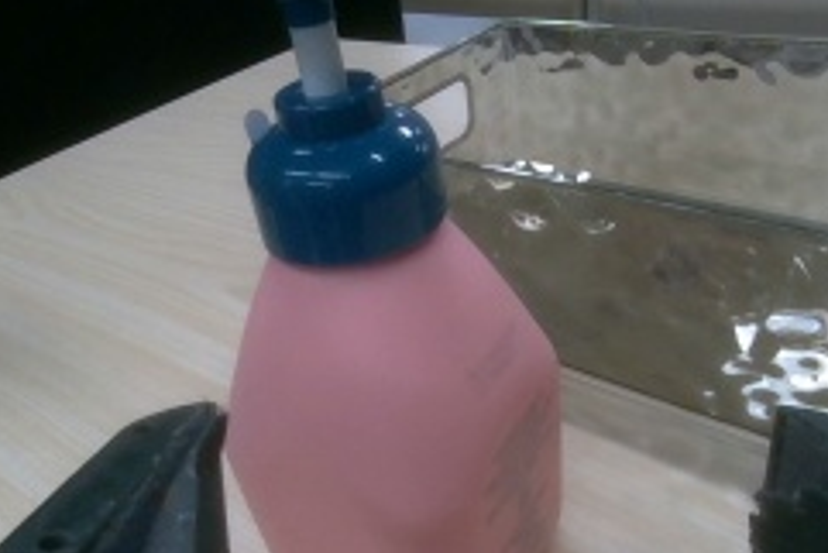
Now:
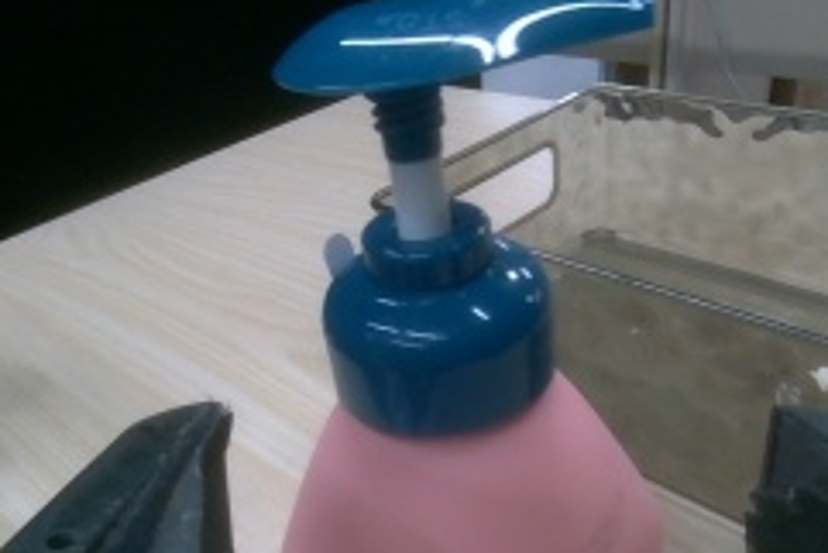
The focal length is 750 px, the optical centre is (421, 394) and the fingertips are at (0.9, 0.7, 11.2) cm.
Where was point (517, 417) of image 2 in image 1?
[414, 250]
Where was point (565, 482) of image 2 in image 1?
[460, 304]
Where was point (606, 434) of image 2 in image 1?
[495, 273]
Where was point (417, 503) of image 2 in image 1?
[336, 327]
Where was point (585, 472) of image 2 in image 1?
[479, 299]
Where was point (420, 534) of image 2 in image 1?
[341, 354]
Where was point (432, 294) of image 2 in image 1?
[335, 142]
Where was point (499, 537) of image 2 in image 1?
[407, 351]
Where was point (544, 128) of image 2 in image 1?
[455, 62]
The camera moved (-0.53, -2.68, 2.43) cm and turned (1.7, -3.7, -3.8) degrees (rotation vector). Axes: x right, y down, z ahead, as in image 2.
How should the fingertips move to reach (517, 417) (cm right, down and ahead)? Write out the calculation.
In image 1: (414, 250)
Lens distortion: small
Corrected for the turn = (414, 250) rotated by (-1.7, 3.7, 3.8) degrees = (471, 274)
Shift in y = 274 - 417 = -143 px
Pixels from centre = 274 - 394 = -120 px
Depth = (focal length * move down - pixels from centre * move ahead) / shift = (750 * (-2.68) - (-120) * 2.43) / (-143) = (-2010 - (-291.6)) / (-143) = -1718.4 / (-143) = 12.0 cm
Right of the camera = (x - centre x) * depth / focal length = (517 - 421) * 12.0 / 750 = 1.5 cm
Down from the camera = (y - centre y) * depth / focal length = (417 - 394) * 12.0 / 750 = 0.4 cm
From the fingertips = (right, down, depth) - fingertips = (1.5, 0.4, 12.0) - (0.9, 0.7, 11.2) = (0.6, -0.3, 0.8) cm
Would closing now pinch that exact spot? maybe
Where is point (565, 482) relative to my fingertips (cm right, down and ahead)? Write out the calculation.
In image 1: (460, 304)
Lens distortion: small
Corrected for the turn = (460, 304) rotated by (-1.7, 3.7, 3.8) degrees = (514, 330)
Shift in y = 330 - 482 = -152 px
Pixels from centre = 330 - 394 = -64 px
Depth = (focal length * move down - pixels from centre * move ahead) / shift = (750 * (-2.68) - (-64) * 2.43) / (-152) = (-2010 - (-155.52)) / (-152) = -1854.48 / (-152) = 12.2 cm
Right of the camera = (x - centre x) * depth / focal length = (565 - 421) * 12.2 / 750 = 2.3 cm
Down from the camera = (y - centre y) * depth / focal length = (482 - 394) * 12.2 / 750 = 1.4 cm
From the fingertips = (right, down, depth) - fingertips = (2.3, 1.4, 12.2) - (0.9, 0.7, 11.2) = (1.4, 0.7, 1.0) cm
Would closing now pinch that exact spot? maybe
